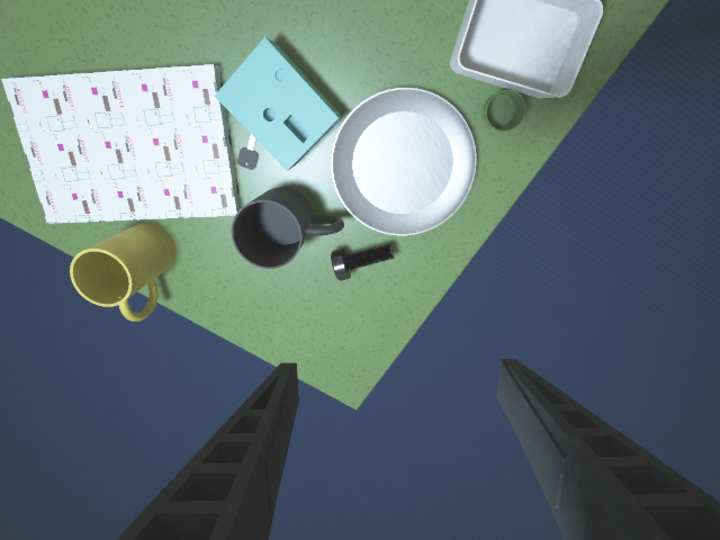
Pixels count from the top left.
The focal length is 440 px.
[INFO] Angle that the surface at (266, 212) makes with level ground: 0°
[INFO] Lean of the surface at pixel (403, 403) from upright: 90°
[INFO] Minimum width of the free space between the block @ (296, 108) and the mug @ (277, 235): 2.6 cm
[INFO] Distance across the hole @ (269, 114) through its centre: 1.3 cm
